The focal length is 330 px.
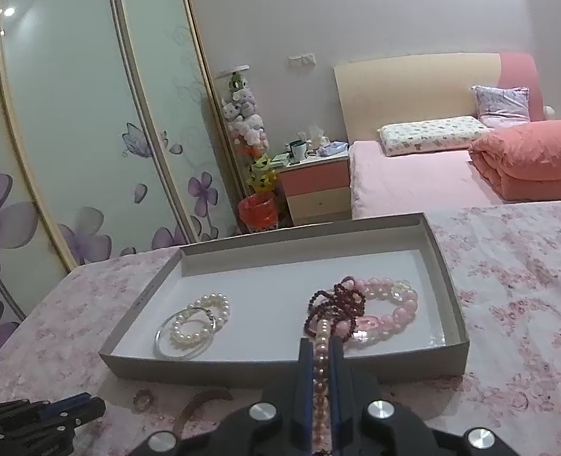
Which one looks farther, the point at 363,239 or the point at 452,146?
the point at 452,146

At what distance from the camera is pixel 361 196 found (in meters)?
1.349

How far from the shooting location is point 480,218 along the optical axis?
0.371m

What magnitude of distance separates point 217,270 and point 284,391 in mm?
351

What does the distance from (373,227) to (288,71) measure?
6.833 feet

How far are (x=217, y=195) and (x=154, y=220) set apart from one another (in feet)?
2.322

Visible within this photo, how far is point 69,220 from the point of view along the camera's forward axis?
1.036 meters

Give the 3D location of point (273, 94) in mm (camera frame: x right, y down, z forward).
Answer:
(-69, -963, 2218)

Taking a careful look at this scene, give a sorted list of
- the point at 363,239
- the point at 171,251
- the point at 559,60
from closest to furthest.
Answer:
the point at 363,239
the point at 171,251
the point at 559,60

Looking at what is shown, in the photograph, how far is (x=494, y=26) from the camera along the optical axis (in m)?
1.609

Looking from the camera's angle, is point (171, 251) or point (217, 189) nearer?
point (171, 251)

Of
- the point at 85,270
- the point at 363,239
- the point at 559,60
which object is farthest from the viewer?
the point at 559,60

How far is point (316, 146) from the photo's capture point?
2166 mm

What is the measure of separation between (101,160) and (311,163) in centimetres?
124.9

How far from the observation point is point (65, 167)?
1038 millimetres

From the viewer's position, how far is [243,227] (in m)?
2.458

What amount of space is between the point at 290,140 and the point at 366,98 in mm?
636

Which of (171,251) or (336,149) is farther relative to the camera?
(336,149)

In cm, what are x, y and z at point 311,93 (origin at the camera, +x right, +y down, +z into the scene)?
(19.3, -95.4, 216.4)

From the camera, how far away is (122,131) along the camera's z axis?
1.384m

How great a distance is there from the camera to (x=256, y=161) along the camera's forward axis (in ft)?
7.375

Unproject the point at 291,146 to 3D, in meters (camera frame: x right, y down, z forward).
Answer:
(0.068, -0.563, 2.194)

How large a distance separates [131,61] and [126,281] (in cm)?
142.0
